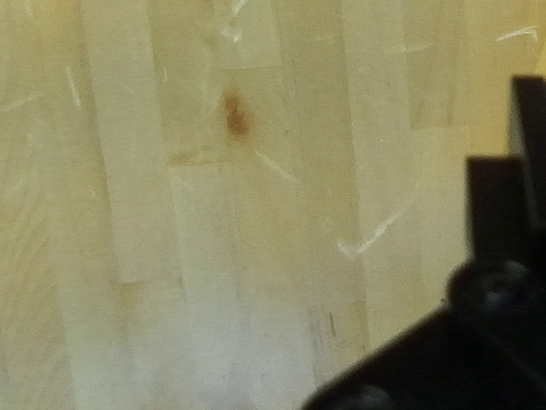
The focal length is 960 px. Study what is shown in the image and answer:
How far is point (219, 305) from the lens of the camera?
18.69 inches

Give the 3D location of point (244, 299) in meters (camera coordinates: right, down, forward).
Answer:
(-0.012, 0.044, 0.473)

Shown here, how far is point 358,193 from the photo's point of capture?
454 millimetres

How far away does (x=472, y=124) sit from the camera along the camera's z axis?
44.1 centimetres

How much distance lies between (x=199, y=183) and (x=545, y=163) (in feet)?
1.08

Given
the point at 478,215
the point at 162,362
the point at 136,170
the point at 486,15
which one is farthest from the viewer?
the point at 162,362

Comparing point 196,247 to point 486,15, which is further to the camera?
point 196,247

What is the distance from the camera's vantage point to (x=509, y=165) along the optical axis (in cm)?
14.4

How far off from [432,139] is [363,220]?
5.1 centimetres

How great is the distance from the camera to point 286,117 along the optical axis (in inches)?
17.46

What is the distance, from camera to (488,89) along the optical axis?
43.5 cm

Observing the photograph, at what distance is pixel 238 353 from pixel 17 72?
0.17 meters

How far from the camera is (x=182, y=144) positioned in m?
0.45

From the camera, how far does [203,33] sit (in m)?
0.43

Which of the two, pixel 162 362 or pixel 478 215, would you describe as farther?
pixel 162 362

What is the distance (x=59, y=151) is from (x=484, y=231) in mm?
343

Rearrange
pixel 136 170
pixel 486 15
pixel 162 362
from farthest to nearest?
pixel 162 362, pixel 136 170, pixel 486 15

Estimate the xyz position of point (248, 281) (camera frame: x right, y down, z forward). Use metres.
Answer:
(-0.010, 0.036, 0.470)

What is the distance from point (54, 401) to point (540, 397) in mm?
418

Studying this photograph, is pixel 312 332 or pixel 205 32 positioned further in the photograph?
pixel 312 332

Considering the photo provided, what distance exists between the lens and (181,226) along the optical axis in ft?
1.52

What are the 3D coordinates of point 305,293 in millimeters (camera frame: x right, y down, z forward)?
(17, 42, 471)

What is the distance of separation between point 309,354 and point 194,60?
0.15m
